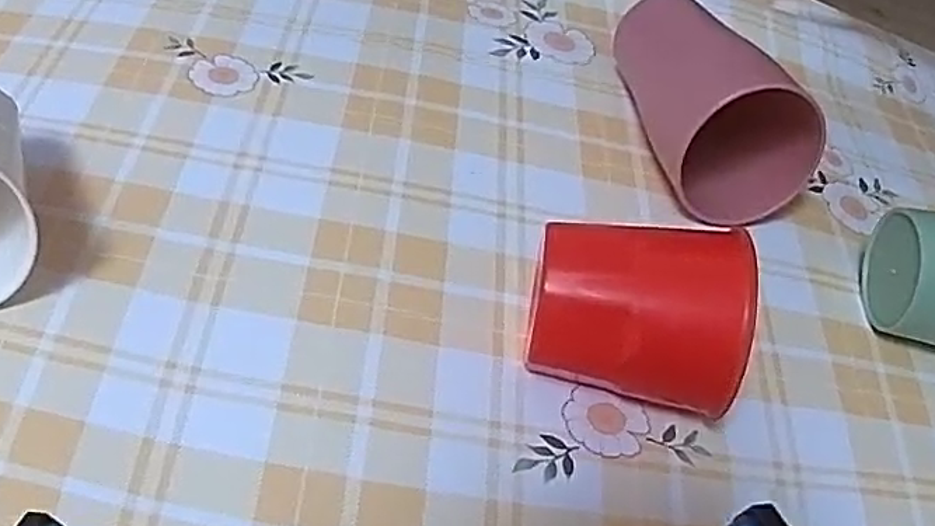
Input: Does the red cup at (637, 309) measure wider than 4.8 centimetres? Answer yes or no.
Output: yes
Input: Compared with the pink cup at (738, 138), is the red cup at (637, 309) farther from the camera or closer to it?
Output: closer
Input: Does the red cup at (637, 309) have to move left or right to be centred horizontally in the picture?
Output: left
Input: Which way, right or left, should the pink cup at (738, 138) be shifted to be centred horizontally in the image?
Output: left
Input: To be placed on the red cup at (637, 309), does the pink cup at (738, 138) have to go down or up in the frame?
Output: down
